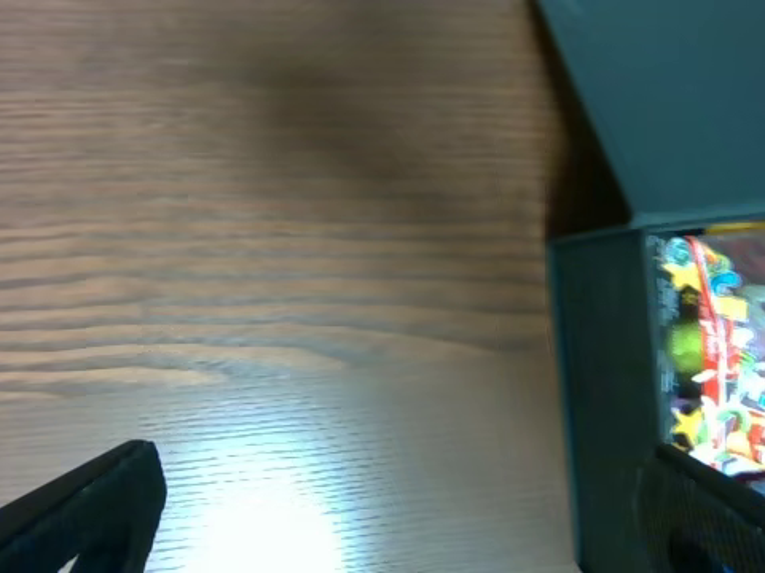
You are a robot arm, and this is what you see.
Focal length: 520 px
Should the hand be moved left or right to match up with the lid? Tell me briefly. Confirmed: right.
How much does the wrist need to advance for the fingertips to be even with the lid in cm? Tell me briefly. 18 cm forward.
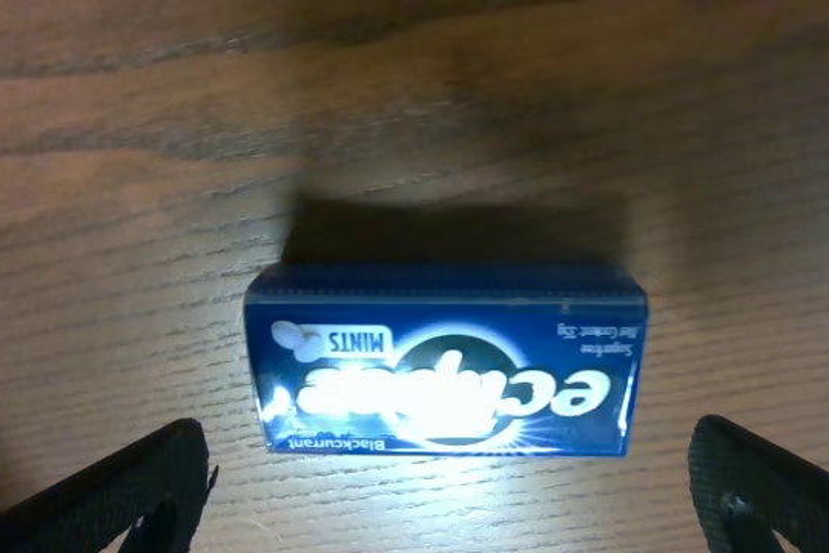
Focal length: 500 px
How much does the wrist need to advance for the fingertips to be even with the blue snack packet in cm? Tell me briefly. 1 cm forward.
